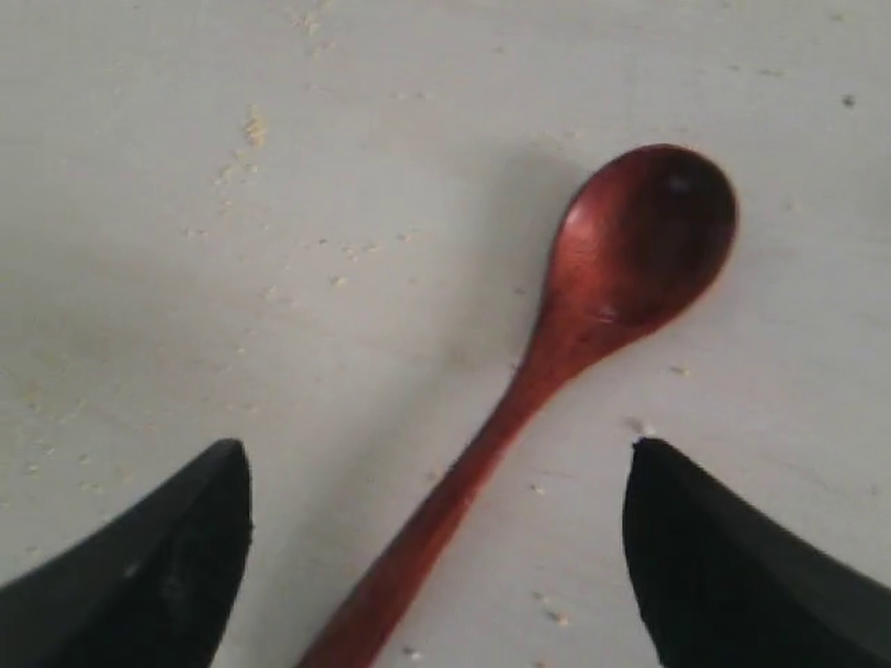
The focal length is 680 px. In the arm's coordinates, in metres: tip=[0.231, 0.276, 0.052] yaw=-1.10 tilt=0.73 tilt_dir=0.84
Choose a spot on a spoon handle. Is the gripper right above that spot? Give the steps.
Spoon handle: pixel (366, 618)
Going straight down, the gripper lands at: (510, 502)
Gap right in the image ≈ -0.037 m
Gap up in the image ≈ -0.028 m
Image right, in the arm's axes = (cos(yaw), sin(yaw)) = (cos(-1.10), sin(-1.10)) = (0.454, -0.891)
Image up, in the arm's axes = (-sin(yaw), cos(yaw)) = (0.891, 0.454)
Move = gap right · image right + gap up · image up = -0.037 · (0.454, -0.891) + (-0.028) · (0.891, 0.454) = (-0.042, 0.020) m
Target = tip + move = (0.231, 0.276) + (-0.042, 0.020) = (0.189, 0.296) m
Length of the move = √((-0.042)² + 0.020²) = 0.047 m
Lined up (within 0.02 m)? 0.047 ≥ 0.02, so no
